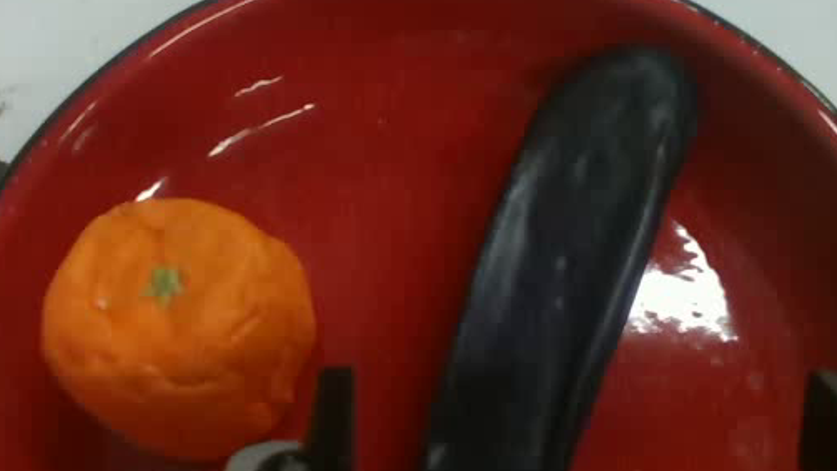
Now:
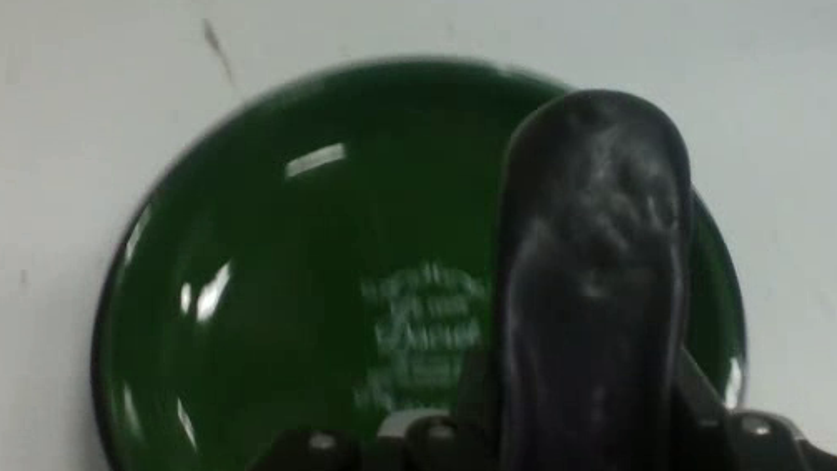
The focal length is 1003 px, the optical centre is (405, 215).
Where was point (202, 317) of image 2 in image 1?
out of view
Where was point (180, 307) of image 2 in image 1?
out of view
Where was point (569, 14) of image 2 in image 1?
out of view
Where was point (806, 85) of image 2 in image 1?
out of view
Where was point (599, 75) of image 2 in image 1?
out of view
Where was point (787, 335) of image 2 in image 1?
out of view
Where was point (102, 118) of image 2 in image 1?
out of view
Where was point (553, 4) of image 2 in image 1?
out of view
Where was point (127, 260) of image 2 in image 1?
out of view
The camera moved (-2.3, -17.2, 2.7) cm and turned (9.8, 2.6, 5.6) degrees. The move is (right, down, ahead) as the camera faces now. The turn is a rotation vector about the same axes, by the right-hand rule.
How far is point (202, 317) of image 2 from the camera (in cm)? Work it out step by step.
In image 1: out of view, so can't triangulate
Depth by eye ≈ 37.1 cm
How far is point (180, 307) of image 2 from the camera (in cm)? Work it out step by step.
In image 1: out of view, so can't triangulate
Depth by eye ≈ 36.9 cm
